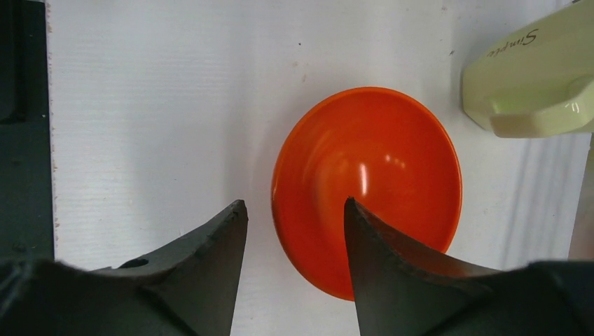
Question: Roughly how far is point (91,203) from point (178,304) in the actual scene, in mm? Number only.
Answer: 136

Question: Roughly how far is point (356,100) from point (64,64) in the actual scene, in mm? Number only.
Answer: 159

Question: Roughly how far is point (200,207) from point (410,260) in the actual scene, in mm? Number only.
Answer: 138

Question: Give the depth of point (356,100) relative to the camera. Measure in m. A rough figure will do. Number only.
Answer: 0.16

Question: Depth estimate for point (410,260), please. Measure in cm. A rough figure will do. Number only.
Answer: 8

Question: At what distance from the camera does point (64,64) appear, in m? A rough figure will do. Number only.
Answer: 0.16

